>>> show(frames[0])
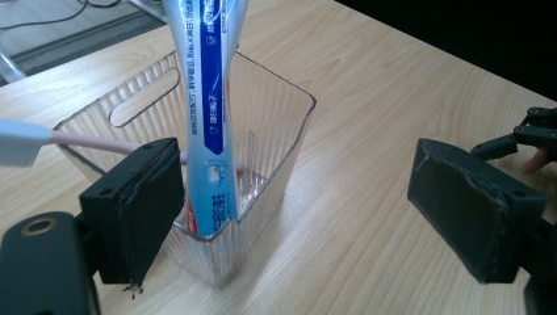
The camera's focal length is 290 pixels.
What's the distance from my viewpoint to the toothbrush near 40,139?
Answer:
~0.112 metres
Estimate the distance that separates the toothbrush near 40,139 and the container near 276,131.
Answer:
~0.137 metres
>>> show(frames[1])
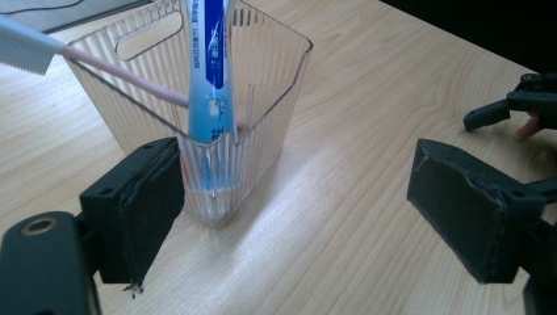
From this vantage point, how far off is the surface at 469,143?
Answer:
~0.299 metres
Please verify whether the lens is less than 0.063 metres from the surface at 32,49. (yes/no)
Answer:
no
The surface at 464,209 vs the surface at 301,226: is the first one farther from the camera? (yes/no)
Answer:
no
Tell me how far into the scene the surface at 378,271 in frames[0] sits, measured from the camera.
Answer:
~0.221 metres
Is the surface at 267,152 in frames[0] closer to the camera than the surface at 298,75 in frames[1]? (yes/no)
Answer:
no
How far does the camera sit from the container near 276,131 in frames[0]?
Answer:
~0.212 metres
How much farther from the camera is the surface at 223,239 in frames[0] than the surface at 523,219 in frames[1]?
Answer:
0.066 metres
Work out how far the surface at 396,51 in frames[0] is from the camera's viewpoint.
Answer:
~0.422 metres
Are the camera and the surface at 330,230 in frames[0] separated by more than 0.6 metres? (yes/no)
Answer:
no
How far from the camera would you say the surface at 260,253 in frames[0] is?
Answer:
~0.219 metres
